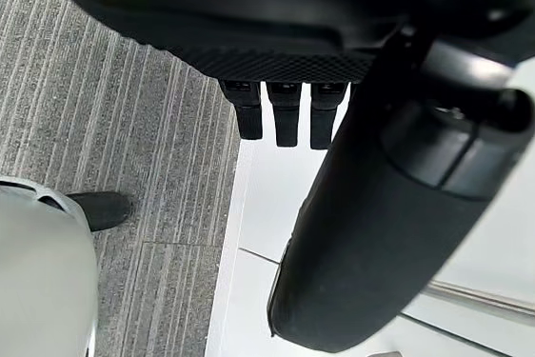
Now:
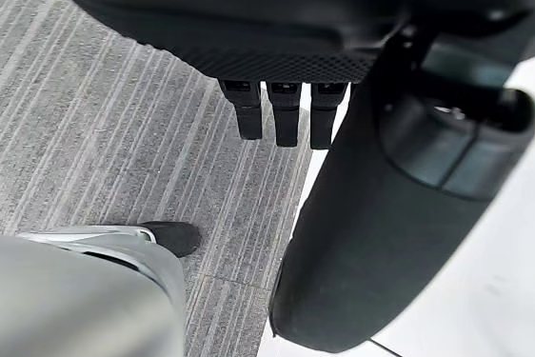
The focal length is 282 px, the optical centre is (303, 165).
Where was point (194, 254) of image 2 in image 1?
[127, 222]
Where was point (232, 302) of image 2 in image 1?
[178, 263]
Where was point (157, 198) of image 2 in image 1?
[71, 169]
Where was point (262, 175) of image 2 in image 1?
[192, 133]
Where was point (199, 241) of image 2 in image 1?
[130, 208]
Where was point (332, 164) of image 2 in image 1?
on the gripper
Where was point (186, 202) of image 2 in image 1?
[106, 170]
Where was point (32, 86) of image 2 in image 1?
out of view
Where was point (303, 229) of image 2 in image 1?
on the gripper
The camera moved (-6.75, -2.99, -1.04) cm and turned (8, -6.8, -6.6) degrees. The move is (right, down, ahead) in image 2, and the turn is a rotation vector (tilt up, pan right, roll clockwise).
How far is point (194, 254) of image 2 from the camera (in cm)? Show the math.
In image 1: (127, 222)
Lens distortion: small
Without the rotation = (127, 222) rotated by (-8, 6.8, 6.6) degrees = (158, 241)
Disparity in x = 158 - 194 = -36 px
Pixels from centre = 158 - 303 = -145 px
Depth = (focal length * move right - pixels from centre * move ahead) / disparity = (282 * (-6.75) - (-145) * (-1.04)) / (-36) = (-1903.5 - 150.8) / (-36) = -2054.3 / (-36) = 57.1 cm
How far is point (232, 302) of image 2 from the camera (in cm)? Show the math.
In image 1: (178, 263)
Lens distortion: small
Without the rotation = (178, 263) rotated by (-8, 6.8, 6.6) degrees = (198, 290)
Disparity in x = 198 - 232 = -34 px
Pixels from centre = 198 - 303 = -105 px
Depth = (focal length * move right - pixels from centre * move ahead) / disparity = (282 * (-6.75) - (-105) * (-1.04)) / (-34) = (-1903.5 - 109.2) / (-34) = -2012.7 / (-34) = 59.2 cm
